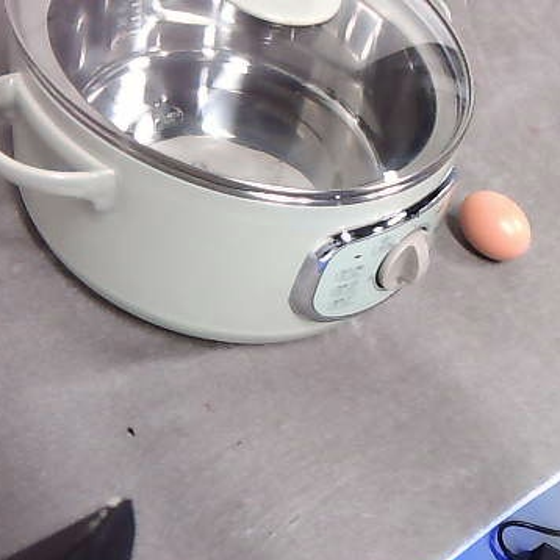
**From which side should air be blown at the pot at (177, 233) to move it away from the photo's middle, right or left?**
right

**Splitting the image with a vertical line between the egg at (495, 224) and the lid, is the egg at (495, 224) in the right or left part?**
right

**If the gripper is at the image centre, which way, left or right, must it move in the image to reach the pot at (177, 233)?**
left

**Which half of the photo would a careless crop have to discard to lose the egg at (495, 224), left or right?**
right

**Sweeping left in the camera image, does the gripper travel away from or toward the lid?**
toward

